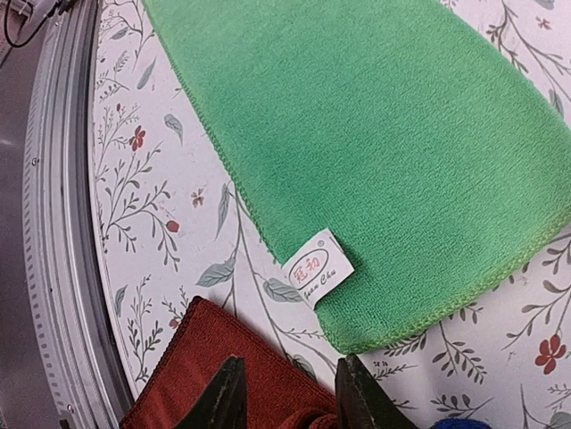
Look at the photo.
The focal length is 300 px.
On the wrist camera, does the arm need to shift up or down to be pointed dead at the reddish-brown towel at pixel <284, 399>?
Down

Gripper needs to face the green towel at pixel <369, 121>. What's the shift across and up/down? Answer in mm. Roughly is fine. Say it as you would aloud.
Forty millimetres right; sixty-eight millimetres up

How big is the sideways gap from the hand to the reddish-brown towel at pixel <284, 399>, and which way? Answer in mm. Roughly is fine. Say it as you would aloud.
Three millimetres left

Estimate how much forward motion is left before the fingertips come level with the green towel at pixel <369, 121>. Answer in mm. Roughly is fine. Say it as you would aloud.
Eighty-five millimetres

